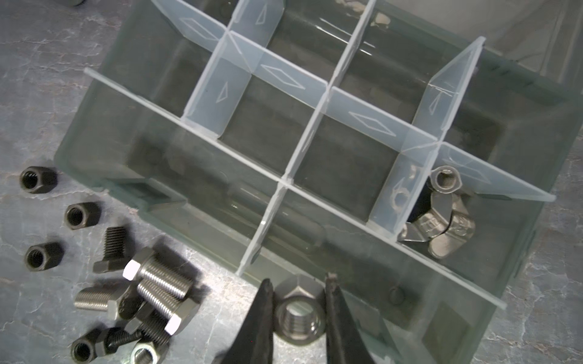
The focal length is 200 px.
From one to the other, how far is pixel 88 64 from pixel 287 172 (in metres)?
0.226

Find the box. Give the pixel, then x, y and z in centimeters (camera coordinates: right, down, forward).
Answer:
[94, 151], at (-15.4, -1.8, 15.6)

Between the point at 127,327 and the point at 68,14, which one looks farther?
the point at 68,14

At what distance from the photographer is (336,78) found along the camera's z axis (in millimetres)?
131

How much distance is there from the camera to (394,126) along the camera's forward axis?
5.19 inches

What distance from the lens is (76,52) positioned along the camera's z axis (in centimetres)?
19.5

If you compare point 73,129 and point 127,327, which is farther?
point 127,327

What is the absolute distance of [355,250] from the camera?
174mm

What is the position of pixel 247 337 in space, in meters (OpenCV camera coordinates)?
(-0.016, 0.050, 0.068)

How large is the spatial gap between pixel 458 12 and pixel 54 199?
39.7 centimetres

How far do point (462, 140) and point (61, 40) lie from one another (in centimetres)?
37.7

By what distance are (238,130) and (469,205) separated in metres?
0.201

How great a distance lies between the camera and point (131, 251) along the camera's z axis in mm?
185

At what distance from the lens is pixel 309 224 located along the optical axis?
17.7 centimetres

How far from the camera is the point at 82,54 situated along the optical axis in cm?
19.5

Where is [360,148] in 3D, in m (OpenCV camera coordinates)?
(0.056, -0.022, 0.177)

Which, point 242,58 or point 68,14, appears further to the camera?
point 68,14

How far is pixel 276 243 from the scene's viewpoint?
6.95 inches
